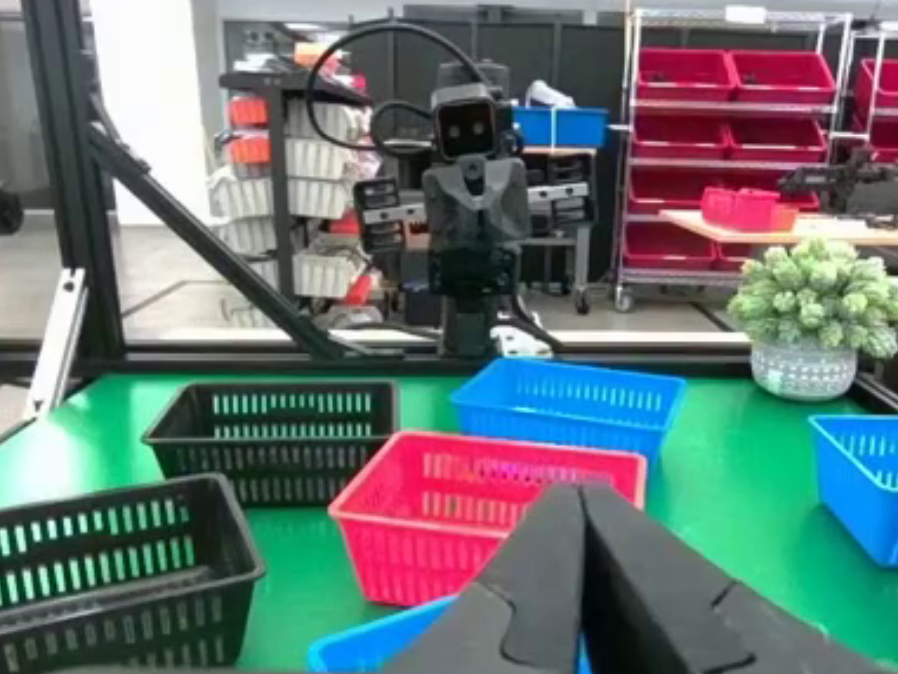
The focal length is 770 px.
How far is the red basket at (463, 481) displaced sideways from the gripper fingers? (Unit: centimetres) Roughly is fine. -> 3 cm left, approximately.
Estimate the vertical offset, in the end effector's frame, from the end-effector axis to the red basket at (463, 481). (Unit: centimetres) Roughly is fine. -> For the arm to point straight at the red basket at (463, 481), its up/down shift in the gripper's frame is 16 cm down.
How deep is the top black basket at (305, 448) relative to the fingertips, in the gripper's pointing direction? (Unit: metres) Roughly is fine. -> Around 0.33 m forward.
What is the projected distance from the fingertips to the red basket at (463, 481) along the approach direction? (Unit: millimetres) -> 318 mm more.
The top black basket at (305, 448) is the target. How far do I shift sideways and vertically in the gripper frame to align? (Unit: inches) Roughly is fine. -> It's 5 in left and 6 in down in the gripper's frame.
